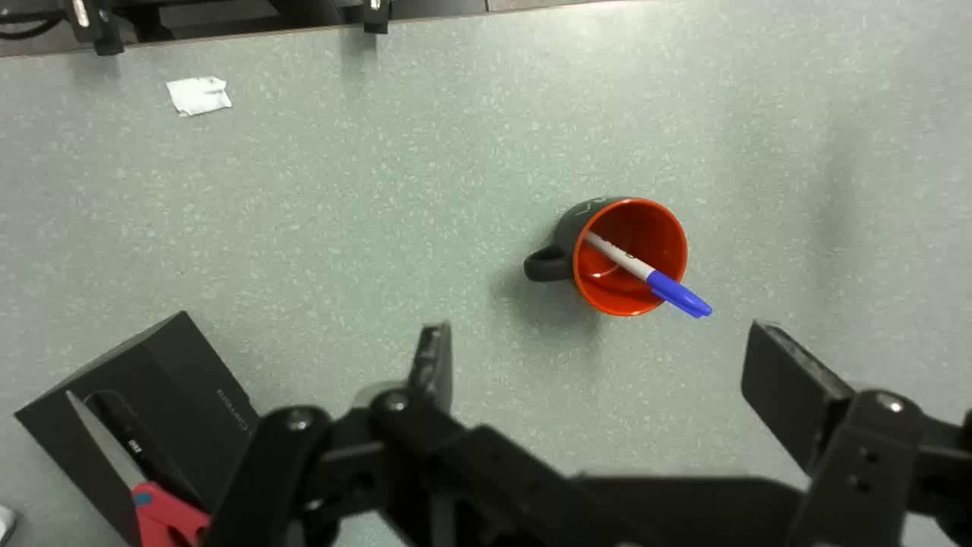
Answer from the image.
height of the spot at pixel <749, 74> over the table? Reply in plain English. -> Relative to the table, the height of the spot at pixel <749, 74> is 0.0 centimetres.
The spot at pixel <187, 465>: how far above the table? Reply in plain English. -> The spot at pixel <187, 465> is 8.1 centimetres above the table.
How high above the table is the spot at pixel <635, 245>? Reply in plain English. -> Measured up from the table, the spot at pixel <635, 245> is at 2.6 centimetres.
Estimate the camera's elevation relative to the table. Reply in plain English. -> The camera is 46.4 centimetres above the table.
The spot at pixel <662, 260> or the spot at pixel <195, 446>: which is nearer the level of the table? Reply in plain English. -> Of the spot at pixel <662, 260> and the spot at pixel <195, 446>, the spot at pixel <662, 260> is lower.
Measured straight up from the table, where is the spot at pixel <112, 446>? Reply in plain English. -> Relative to the table, the height of the spot at pixel <112, 446> is 8.3 centimetres.
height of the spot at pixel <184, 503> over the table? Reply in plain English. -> Relative to the table, the height of the spot at pixel <184, 503> is 9.1 centimetres.
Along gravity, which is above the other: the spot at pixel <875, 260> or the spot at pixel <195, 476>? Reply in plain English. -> Of the spot at pixel <875, 260> and the spot at pixel <195, 476>, the spot at pixel <195, 476> is higher.
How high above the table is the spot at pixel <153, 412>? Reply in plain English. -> Measured up from the table, the spot at pixel <153, 412> is at 7.9 centimetres.
